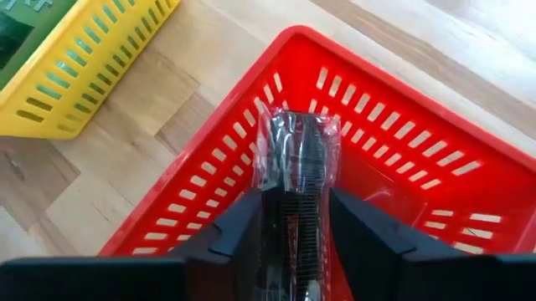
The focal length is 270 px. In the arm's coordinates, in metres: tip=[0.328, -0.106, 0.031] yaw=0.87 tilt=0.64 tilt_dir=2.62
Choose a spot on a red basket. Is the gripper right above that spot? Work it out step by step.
Red basket: at (394, 143)
Where the gripper would land: (300, 197)
Offset right in the image ≈ 0.043 m
Offset up in the image ≈ 0.025 m
Image right, in the arm's axes = (cos(yaw), sin(yaw)) = (cos(0.87), sin(0.87)) = (0.645, 0.764)
Image up, in the arm's axes = (-sin(yaw), cos(yaw)) = (-0.764, 0.645)
Move = offset right * image right + offset up * image up = 0.043 * (0.645, 0.764) + 0.025 * (-0.764, 0.645) = (0.009, 0.049) m
New position = tip + move = (0.328, -0.106) + (0.009, 0.049) = (0.337, -0.057) m
Length of the move = sqrt(0.009^2 + 0.049^2) = 0.050 m
Lined up (within 0.02 m)? 0.050 >= 0.02, so no
